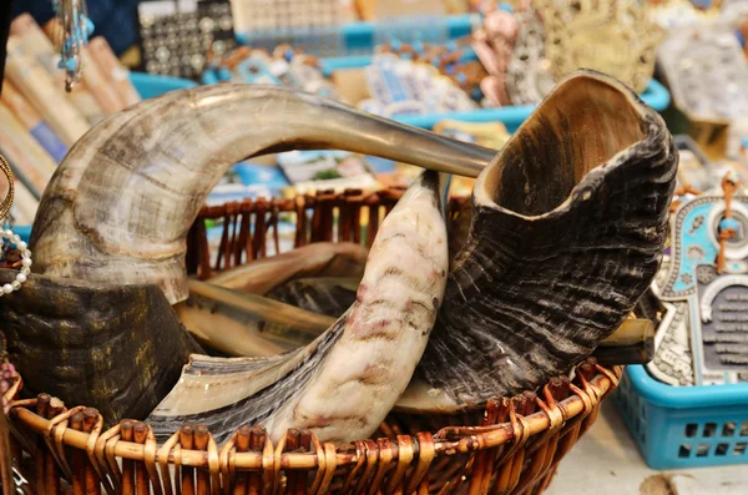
Estimate the physical length of the shofar horn at x=185, y=162 from the picture. (Unit: centimetres) about 24.7 centimeters
Depth-wise, which is further back, the shofar horn at x=185, y=162 or the blue plastic basket at x=146, y=92? the blue plastic basket
